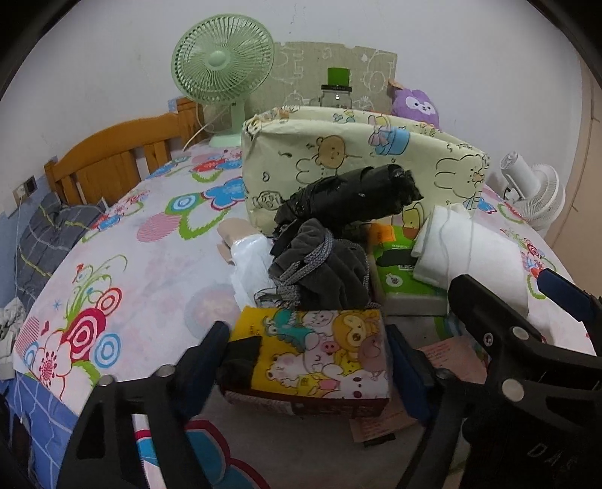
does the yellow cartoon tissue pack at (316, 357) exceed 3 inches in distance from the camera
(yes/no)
yes
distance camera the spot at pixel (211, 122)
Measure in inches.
21.6 inches
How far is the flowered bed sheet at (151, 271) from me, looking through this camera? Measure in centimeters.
16.5 centimeters
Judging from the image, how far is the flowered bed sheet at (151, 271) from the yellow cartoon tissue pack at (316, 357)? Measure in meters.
0.157 meters
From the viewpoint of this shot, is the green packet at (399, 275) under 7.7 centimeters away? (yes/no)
no
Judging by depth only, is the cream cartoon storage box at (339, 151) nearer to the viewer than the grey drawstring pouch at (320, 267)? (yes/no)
no
